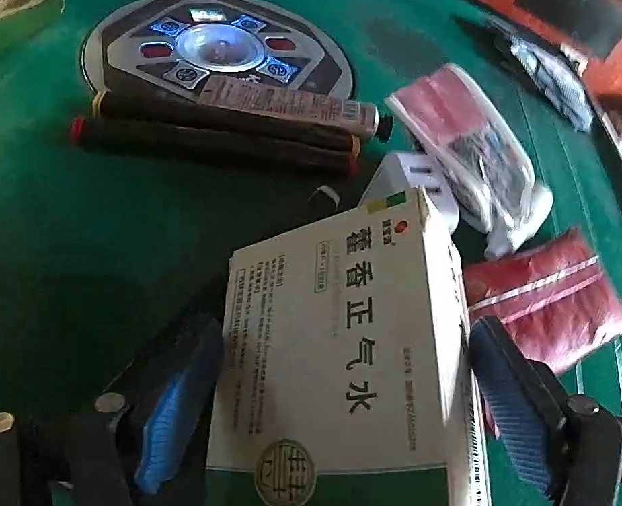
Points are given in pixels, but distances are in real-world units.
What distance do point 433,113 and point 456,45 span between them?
30.6 cm

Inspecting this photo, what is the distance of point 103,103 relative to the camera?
7.13 inches

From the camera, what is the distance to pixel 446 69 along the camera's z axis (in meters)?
0.152

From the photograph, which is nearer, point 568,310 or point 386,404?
point 386,404

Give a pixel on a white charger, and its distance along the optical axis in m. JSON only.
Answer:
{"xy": [411, 175], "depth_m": 0.163}

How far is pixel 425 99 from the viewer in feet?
0.502

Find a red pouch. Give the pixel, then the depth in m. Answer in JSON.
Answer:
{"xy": [552, 304], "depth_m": 0.181}

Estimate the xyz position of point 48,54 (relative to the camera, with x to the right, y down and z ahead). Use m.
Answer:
(-0.176, -0.122, 0.207)

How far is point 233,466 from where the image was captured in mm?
100

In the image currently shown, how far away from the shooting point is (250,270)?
13.1 centimetres

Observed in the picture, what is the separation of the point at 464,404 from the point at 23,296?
0.522 ft

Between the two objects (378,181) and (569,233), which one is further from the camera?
(569,233)

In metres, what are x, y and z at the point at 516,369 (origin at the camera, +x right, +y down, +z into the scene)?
(0.046, 0.028, 0.084)

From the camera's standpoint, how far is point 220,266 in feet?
0.564

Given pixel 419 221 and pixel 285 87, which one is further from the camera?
pixel 285 87

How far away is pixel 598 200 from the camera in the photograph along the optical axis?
0.987 ft

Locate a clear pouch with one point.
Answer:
(473, 142)

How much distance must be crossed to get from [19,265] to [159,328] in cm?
6.8

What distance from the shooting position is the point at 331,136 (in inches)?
8.37

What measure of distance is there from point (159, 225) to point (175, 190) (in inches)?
0.85

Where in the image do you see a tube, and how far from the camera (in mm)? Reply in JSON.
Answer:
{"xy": [283, 103], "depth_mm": 222}
